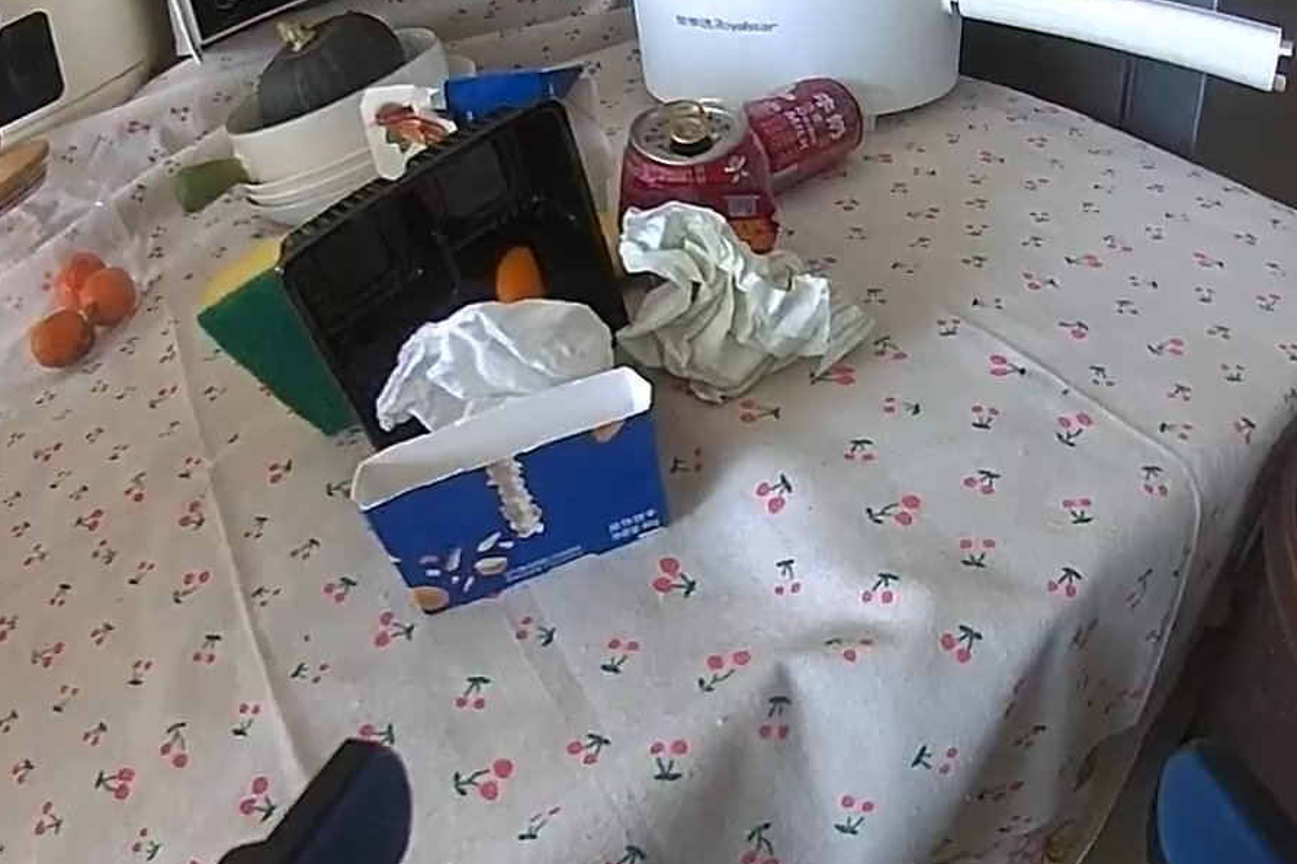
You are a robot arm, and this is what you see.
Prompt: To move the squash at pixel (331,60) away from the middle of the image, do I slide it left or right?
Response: left

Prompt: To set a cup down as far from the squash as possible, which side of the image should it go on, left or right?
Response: right

